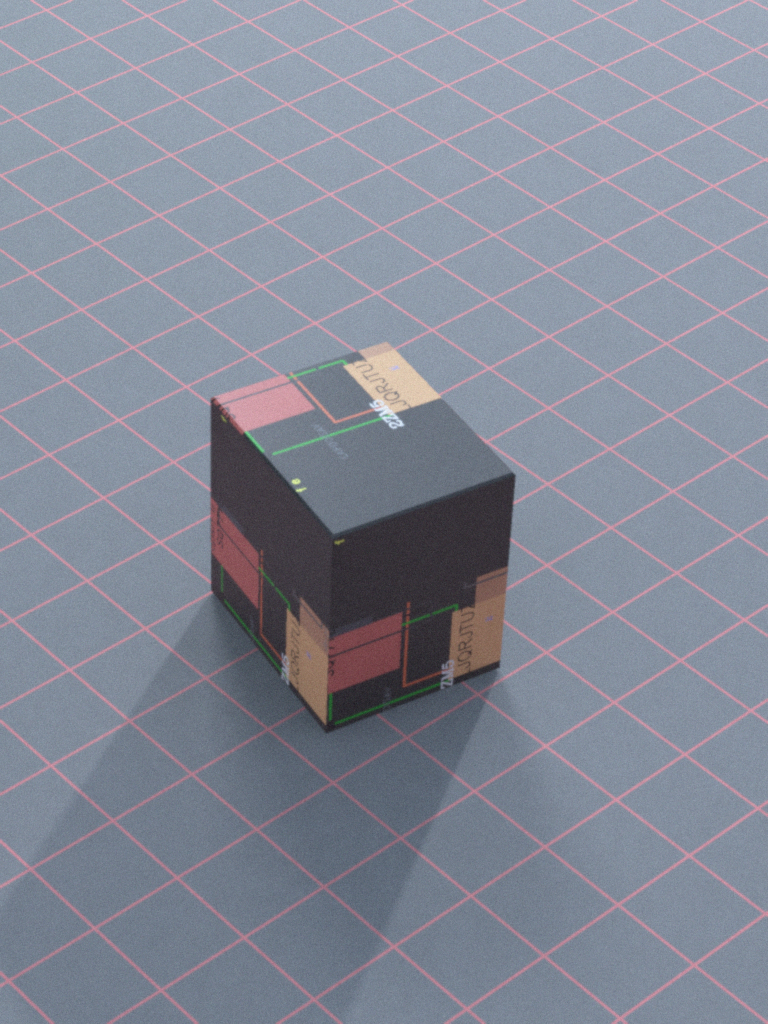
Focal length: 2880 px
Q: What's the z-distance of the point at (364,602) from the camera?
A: Somewhere near 79.3 centimetres.
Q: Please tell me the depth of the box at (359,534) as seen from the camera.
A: I'd say 77.6 centimetres.
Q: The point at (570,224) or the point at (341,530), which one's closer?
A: The point at (341,530), I think.
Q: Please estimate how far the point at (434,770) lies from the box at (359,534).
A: Best guess: 7.7 centimetres.
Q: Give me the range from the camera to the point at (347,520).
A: Looks like 77.7 centimetres.
